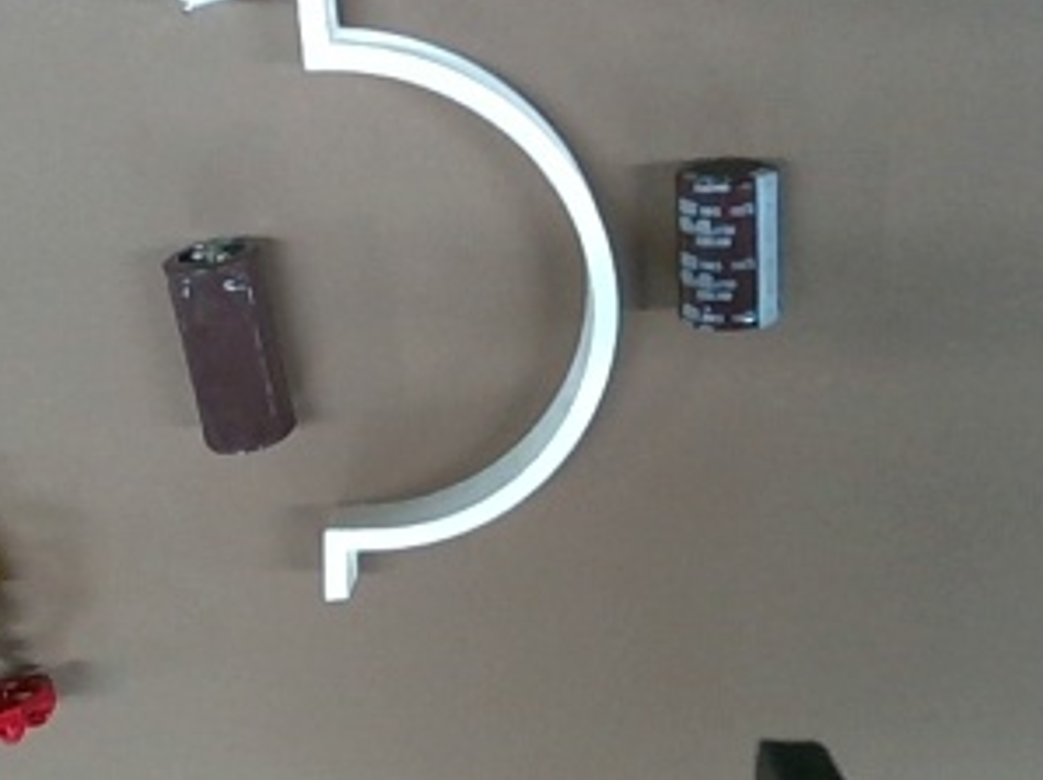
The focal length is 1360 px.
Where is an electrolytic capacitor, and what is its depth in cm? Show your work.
Location: (722, 250)
Endpoints: (728, 159), (728, 330)
Size in pixels = 330 - 159 = 171 px
Actual size ~ 5.0 cm
Depth = focal length * actual size / size in pixels = 1360 * 5.0 / 171 = 39.8 cm
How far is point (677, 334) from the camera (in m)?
0.430
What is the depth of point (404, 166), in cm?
41.5
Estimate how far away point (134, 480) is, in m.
0.454
